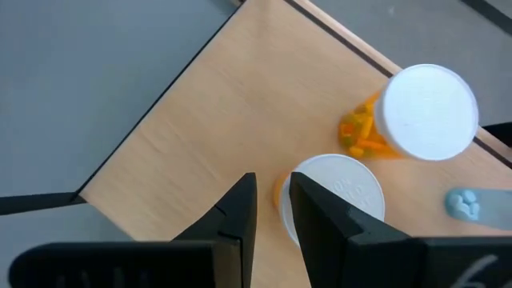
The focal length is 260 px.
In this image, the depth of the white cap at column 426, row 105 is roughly 0.12 meters.
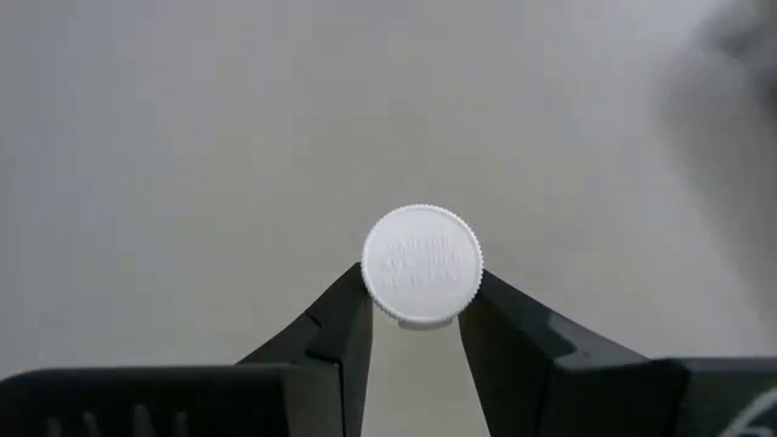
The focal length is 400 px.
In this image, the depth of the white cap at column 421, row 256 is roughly 0.08 meters.
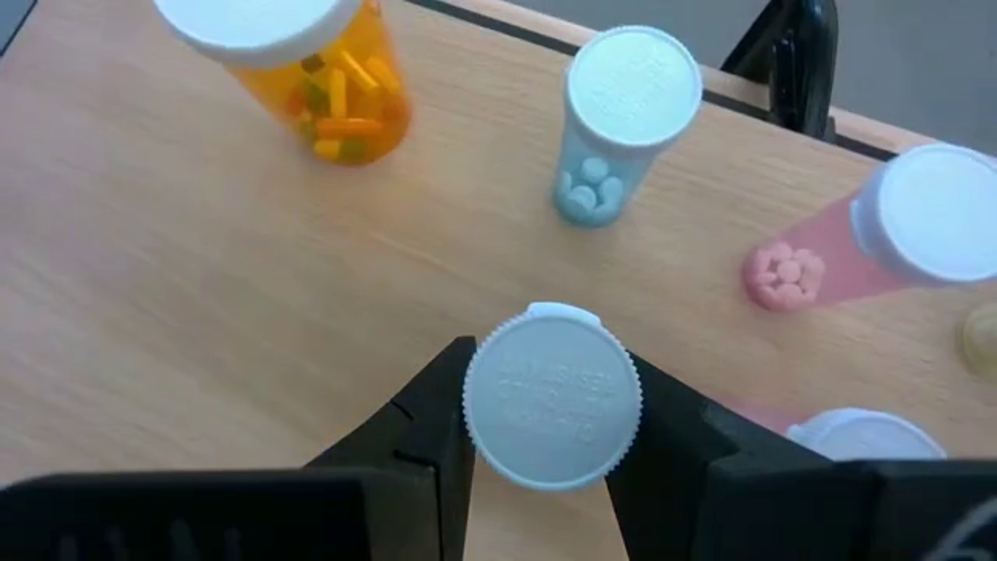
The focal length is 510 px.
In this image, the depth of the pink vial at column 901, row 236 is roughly 0.09 meters.
